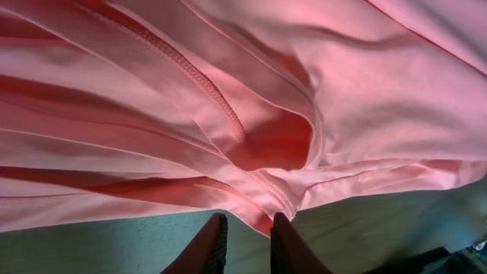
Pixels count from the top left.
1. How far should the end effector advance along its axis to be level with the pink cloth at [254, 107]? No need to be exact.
Roughly 8 cm ahead of the tips.
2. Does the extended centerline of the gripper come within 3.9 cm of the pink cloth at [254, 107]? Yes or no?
yes
